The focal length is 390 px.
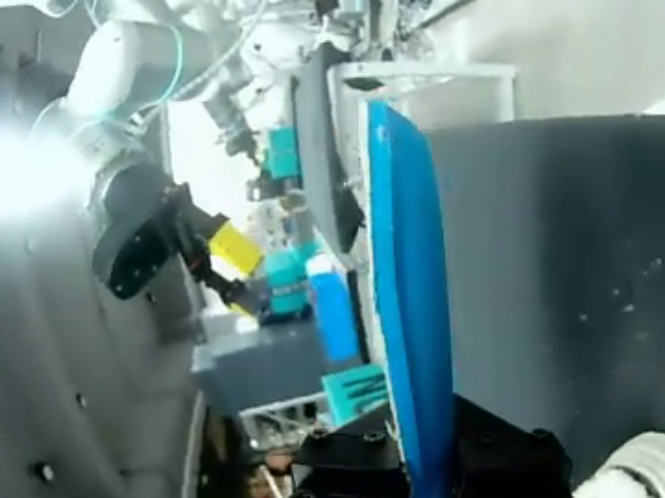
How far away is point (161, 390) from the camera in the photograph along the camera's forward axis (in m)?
4.323

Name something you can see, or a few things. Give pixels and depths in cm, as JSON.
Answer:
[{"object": "insole", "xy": [407, 307], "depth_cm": 7.5}]

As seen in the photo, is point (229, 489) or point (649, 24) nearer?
point (649, 24)

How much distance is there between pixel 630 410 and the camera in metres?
0.173

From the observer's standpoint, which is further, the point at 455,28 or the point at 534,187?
the point at 455,28

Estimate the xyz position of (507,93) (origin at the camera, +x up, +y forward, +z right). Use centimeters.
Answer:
(60.3, 128.4, 62.9)

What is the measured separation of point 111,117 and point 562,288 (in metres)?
0.467

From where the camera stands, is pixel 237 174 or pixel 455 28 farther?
pixel 237 174

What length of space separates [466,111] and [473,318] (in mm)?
1474

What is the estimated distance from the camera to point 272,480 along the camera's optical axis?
3.692 metres

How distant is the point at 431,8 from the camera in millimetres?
1662

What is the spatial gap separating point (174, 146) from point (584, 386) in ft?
18.888

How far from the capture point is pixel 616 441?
0.187m

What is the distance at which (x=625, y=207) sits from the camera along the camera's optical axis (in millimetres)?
167

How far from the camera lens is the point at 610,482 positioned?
0.464ft

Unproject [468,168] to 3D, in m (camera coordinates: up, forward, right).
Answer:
(0.077, 0.345, 0.125)

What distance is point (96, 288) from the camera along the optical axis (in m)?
3.821

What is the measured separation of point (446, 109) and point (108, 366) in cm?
387.5
